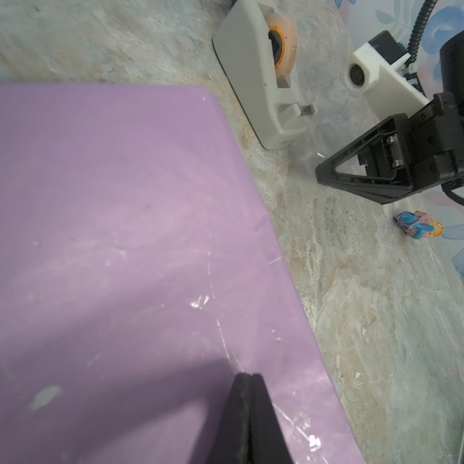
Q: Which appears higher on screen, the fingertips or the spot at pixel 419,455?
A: The fingertips
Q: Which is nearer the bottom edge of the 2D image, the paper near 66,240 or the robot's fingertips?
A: The robot's fingertips
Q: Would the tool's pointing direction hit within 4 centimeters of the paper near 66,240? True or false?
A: False
